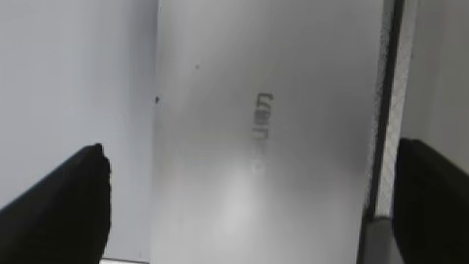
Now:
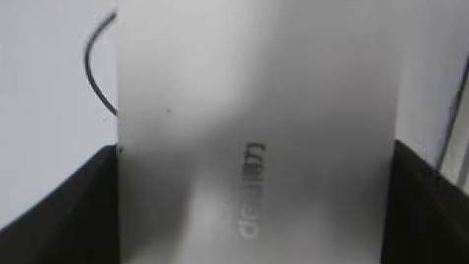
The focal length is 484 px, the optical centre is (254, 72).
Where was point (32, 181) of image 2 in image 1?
out of view
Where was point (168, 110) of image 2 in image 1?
moved
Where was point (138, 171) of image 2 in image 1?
moved
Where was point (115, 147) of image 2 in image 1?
on the gripper
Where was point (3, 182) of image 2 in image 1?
out of view
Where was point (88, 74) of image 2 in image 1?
out of view
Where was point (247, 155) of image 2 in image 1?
moved
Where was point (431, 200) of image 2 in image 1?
on the gripper
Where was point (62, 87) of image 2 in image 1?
out of view
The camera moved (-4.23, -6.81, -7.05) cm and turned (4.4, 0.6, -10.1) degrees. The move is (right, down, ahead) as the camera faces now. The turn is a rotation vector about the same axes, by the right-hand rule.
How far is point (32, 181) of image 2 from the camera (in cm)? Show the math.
Match in image 1: out of view, so can't triangulate
Estimated depth ≈ 24.7 cm
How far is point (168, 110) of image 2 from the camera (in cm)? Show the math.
Match in image 1: it moved, so can't triangulate
Estimated depth ≈ 10.6 cm
